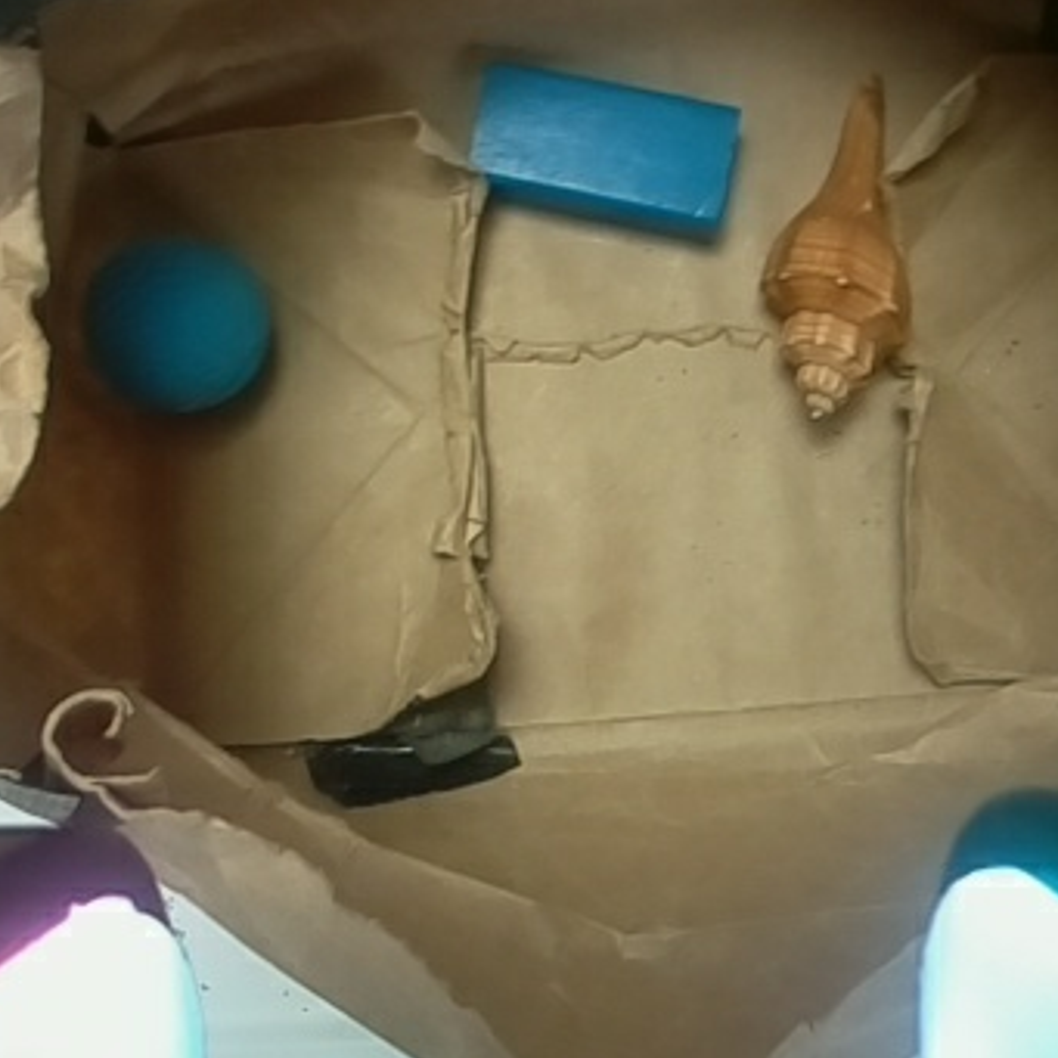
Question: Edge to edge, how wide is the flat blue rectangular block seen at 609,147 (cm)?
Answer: Roughly 3.2 cm.

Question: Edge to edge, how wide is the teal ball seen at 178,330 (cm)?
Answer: Roughly 4.1 cm.

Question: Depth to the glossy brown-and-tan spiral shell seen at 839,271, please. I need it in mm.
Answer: The depth is 227 mm.

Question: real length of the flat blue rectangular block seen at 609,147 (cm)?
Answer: About 6.4 cm, I think.

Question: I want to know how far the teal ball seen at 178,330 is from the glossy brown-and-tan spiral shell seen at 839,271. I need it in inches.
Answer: I get 5.9 in.

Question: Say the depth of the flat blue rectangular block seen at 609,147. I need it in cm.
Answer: Roughly 24.5 cm.

